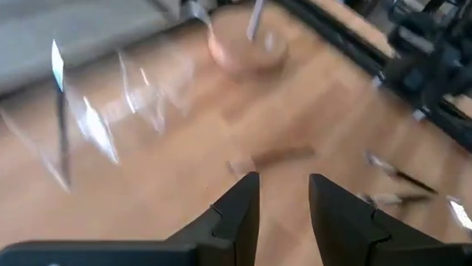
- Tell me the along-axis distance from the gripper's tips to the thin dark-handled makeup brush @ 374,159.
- 0.316m or so.
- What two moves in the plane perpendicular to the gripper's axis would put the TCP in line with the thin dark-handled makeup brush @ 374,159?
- Move the gripper 0.170m right and 0.128m down.
